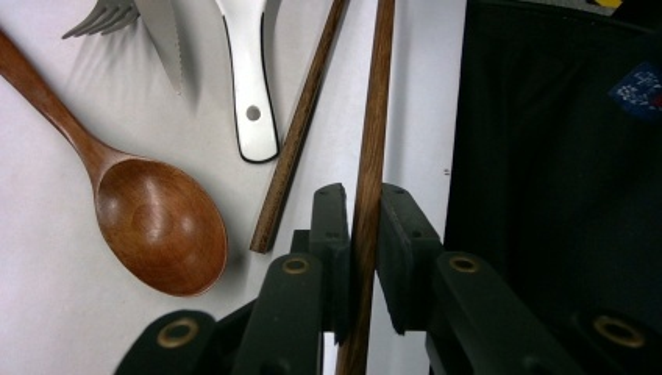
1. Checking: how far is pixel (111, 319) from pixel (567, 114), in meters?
Estimated: 0.264 m.
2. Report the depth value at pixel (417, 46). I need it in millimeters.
It's about 166 mm away.
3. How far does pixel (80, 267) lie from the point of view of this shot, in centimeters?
Approximately 14.0 cm.
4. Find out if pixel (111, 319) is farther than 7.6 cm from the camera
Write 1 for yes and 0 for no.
1
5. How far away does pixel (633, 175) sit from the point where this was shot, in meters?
I'd say 0.170 m.
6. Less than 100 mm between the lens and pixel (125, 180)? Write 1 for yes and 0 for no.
0
